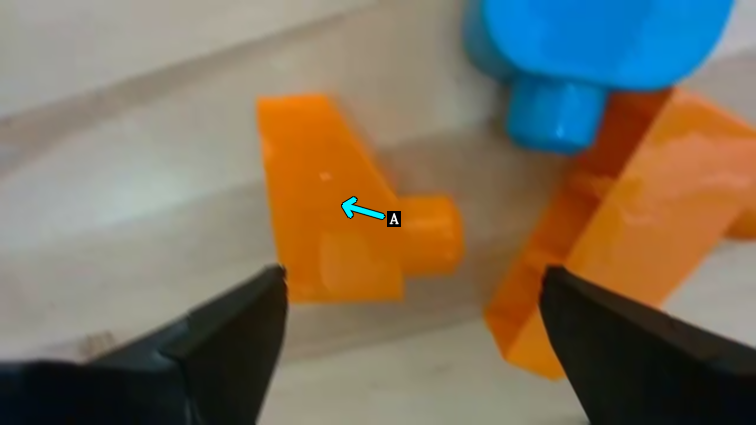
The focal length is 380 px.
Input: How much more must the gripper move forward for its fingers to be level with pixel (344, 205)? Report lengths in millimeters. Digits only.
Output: 9
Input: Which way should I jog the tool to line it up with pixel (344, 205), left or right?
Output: left
